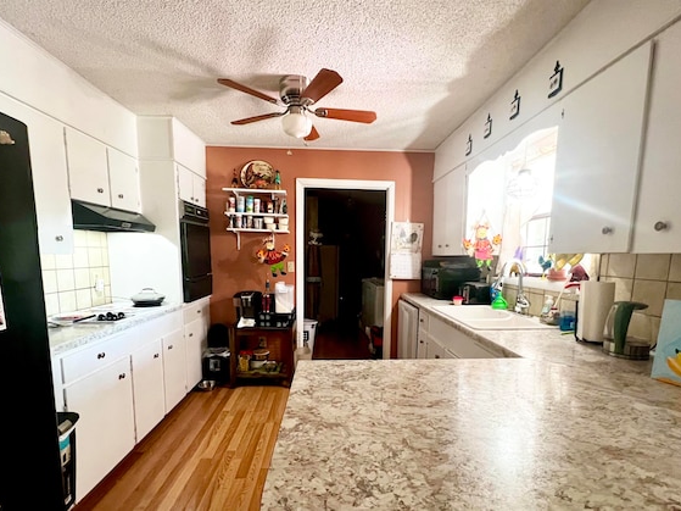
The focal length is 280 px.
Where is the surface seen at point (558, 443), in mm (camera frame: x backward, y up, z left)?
(-596, -393, -456)

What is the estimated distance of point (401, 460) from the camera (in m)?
0.53

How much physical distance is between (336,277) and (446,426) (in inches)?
172

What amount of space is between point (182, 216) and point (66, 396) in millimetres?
1460

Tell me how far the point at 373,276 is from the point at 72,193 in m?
4.33

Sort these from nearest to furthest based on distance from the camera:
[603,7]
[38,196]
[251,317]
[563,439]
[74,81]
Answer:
[563,439] < [603,7] < [38,196] < [74,81] < [251,317]

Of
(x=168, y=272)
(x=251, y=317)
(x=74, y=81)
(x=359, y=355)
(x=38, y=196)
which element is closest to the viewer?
(x=38, y=196)

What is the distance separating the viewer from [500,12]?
4.10ft

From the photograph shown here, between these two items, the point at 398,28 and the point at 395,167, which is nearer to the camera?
the point at 398,28

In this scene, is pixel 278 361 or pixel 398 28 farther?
pixel 278 361

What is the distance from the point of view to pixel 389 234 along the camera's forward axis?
10.1 feet

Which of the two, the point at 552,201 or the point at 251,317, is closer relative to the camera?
the point at 552,201

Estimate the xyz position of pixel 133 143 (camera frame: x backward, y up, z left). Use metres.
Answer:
(-2.24, 0.89, 1.66)

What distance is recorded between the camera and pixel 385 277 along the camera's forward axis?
10.3 feet

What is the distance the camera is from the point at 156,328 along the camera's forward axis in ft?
6.58

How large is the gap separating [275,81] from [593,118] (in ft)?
5.43

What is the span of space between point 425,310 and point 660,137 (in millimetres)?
1650

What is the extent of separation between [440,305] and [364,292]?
2.32 meters

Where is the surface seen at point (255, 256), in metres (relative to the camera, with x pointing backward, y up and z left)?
(-2.98, -0.01, 0.90)

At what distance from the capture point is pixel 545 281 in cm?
184

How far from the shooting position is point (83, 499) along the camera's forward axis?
1477 millimetres

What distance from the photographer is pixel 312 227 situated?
187 inches

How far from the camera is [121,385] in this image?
1.64 metres
